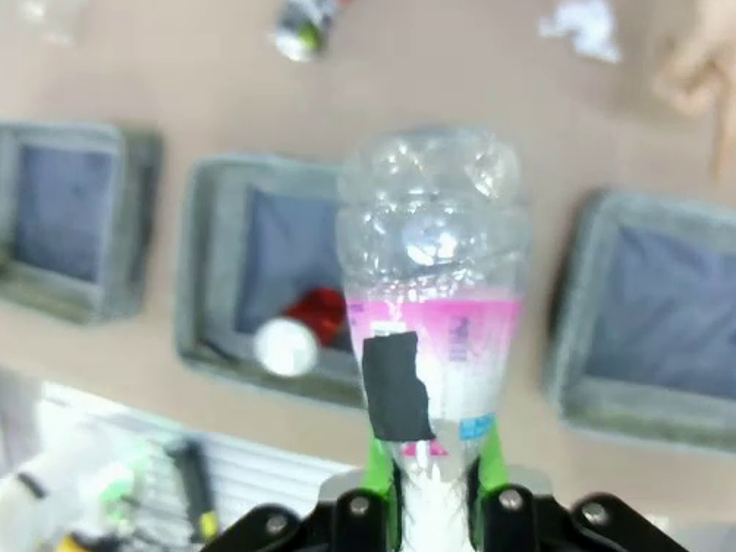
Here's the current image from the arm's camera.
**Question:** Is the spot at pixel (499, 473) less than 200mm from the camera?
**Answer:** yes

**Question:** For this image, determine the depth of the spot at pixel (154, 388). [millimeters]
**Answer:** Somewhere near 615mm.

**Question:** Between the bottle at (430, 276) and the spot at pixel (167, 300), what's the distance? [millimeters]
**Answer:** Close to 548mm.

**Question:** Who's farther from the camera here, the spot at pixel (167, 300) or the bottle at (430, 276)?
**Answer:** The spot at pixel (167, 300), I'd say.

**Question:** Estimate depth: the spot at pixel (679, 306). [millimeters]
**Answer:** 485mm or so.

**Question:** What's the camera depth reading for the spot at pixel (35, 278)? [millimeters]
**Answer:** 622mm, roughly.

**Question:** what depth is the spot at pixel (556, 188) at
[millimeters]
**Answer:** Around 502mm.

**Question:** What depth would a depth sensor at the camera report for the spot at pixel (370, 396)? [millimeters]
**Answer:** Roughly 112mm.

